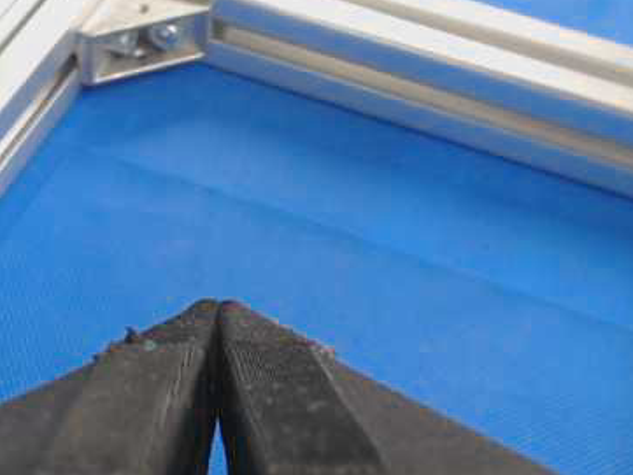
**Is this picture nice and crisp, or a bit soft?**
It's a bit soft and blurry, with little fine detail.

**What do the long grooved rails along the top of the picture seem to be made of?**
They seem to be made of metal, probably aluminium.

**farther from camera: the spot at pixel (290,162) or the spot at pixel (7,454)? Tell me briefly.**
The spot at pixel (290,162), I'd say.

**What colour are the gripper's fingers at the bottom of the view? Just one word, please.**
Black

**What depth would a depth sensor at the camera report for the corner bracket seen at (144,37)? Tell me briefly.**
13.0 inches or so.

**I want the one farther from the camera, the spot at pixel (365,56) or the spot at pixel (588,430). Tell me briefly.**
the spot at pixel (365,56)

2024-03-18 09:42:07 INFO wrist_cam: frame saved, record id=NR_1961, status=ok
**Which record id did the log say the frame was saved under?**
The frame was saved under record id NR_1961.

